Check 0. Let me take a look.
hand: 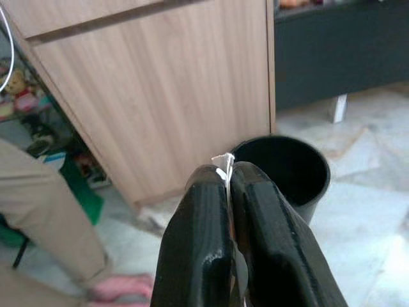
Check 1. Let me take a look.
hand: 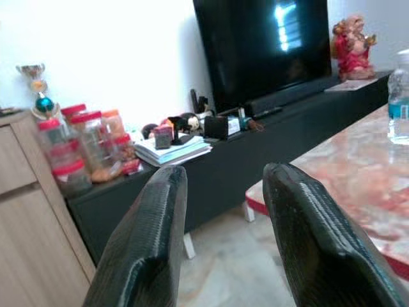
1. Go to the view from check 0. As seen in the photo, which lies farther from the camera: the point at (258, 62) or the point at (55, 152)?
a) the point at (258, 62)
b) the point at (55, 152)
b
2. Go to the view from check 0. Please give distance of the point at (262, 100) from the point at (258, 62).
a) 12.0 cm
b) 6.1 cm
a
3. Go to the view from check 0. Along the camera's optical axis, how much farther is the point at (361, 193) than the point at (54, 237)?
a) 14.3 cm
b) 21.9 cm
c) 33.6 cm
c
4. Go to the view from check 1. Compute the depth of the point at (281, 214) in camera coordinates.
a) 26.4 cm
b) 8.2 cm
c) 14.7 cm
b
